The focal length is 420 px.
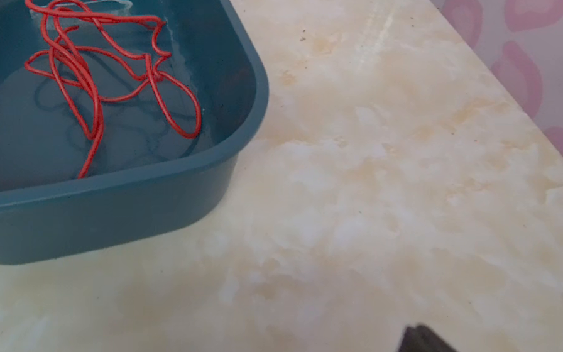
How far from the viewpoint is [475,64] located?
0.34 meters

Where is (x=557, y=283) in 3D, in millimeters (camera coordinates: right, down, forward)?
(126, 45, 243)

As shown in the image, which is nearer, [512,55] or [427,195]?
[427,195]

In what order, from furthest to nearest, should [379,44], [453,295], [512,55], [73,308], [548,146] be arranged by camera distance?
[512,55]
[379,44]
[548,146]
[453,295]
[73,308]

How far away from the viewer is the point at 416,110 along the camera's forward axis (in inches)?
11.73

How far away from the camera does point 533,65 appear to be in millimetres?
379

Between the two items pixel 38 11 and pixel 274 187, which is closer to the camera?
pixel 274 187

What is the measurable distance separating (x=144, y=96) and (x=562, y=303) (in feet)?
0.76

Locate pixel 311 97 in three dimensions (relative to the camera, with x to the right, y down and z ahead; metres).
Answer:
(0.018, -0.049, 0.284)

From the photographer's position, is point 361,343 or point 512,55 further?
point 512,55

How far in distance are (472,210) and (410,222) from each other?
0.04m

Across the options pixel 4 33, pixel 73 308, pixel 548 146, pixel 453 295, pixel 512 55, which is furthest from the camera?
pixel 512 55

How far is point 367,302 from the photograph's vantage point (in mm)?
213

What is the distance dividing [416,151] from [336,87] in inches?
2.44

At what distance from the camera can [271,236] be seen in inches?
8.65

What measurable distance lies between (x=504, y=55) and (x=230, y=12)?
0.29m

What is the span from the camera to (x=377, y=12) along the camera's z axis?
362mm

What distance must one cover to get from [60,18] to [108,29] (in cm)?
3.8

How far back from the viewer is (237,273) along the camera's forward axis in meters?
0.20

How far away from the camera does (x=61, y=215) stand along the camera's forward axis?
14.4 cm

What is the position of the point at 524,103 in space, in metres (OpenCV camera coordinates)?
(0.192, -0.059, 0.390)

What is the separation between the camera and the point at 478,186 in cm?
27.0

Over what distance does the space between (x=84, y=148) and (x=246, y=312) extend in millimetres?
116
